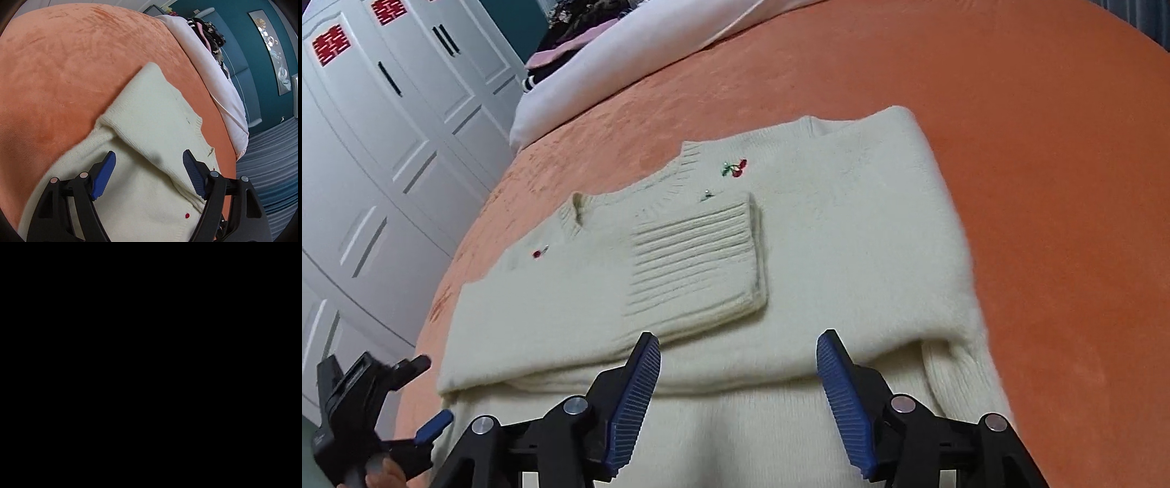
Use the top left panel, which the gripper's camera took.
Looking at the orange blanket at (65, 61) and the spot at pixel (218, 139), what sits nearer the lens is the orange blanket at (65, 61).
The camera's distance to the folded sleeve at (154, 119) comes out to 16.4 centimetres.
The scene depth at the spot at pixel (234, 96) is 76.3 centimetres.
The camera sees the spot at pixel (90, 68) at a depth of 13.7 centimetres.
Looking through the camera, the spot at pixel (163, 39) is about 40.2 centimetres away.
Between the orange blanket at (65, 61) and the folded sleeve at (154, 119), the distance is 15.5 centimetres.
The estimated depth of the spot at pixel (193, 84) from the camera is 46.6 centimetres.
